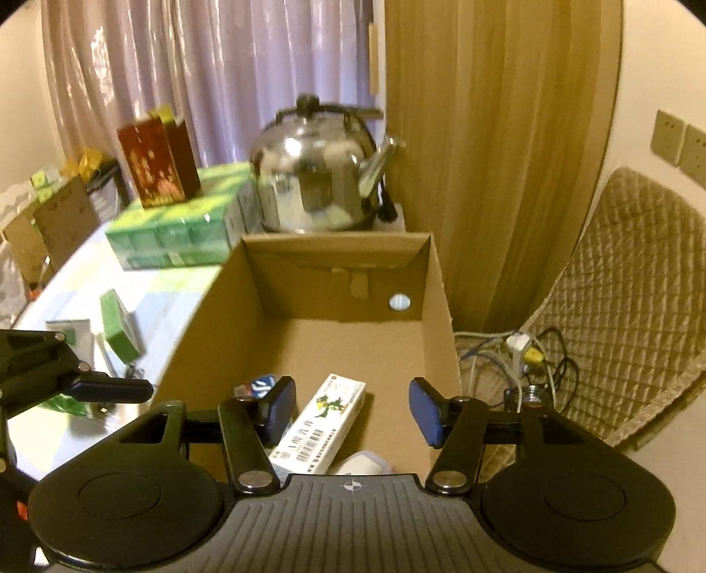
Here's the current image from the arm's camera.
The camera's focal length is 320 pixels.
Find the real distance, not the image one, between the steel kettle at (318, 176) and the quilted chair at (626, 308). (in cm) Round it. 58 centimetres
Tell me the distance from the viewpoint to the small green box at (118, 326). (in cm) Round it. 36 centimetres
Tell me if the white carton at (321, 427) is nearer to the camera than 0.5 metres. yes
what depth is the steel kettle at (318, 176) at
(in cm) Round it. 48 centimetres
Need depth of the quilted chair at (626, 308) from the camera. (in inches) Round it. 17 inches
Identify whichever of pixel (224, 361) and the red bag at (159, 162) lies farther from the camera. the red bag at (159, 162)
